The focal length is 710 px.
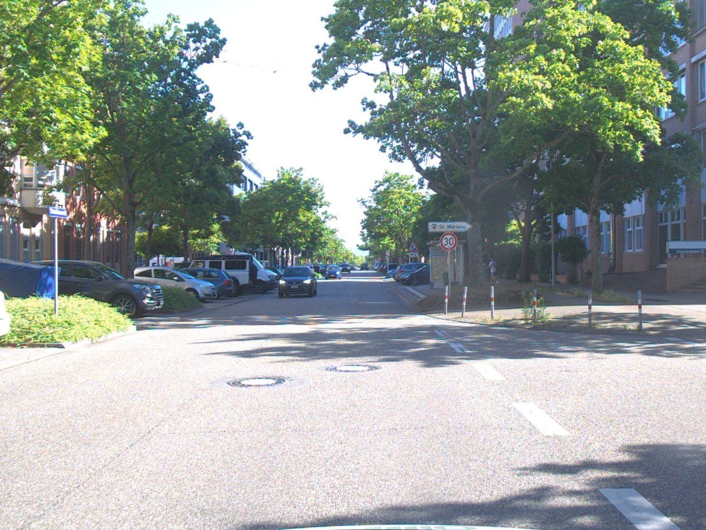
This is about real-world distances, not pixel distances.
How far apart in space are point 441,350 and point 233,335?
5508 mm

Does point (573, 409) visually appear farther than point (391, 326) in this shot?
No

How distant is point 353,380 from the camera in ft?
30.3

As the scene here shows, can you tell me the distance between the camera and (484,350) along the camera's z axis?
40.1ft

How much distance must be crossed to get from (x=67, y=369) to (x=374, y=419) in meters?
6.36

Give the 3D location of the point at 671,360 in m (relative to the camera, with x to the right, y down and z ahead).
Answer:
(4.86, 1.38, 10.68)

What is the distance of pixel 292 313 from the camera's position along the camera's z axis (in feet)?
76.6

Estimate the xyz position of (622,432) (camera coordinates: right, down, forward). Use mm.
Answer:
(2376, 1404, 6200)

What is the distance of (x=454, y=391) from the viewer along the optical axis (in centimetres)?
839

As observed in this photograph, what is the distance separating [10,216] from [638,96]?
30851 millimetres

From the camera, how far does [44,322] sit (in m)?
14.7

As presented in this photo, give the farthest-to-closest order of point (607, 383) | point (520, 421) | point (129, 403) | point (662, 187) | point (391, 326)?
point (662, 187)
point (391, 326)
point (607, 383)
point (129, 403)
point (520, 421)

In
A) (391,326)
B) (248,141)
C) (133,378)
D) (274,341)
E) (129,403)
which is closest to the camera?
(129,403)

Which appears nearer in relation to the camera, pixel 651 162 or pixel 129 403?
pixel 129 403

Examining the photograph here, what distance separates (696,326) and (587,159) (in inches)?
626

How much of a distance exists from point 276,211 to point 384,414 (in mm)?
63282

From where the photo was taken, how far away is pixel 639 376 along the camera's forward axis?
9308mm

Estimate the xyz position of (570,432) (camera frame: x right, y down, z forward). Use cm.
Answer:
(193, 141, 625)

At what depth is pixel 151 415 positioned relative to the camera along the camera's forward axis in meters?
7.28

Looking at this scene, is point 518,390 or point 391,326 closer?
point 518,390

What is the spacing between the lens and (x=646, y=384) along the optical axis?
858 centimetres

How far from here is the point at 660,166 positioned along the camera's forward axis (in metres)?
25.2

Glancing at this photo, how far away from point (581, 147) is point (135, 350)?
58.7 ft
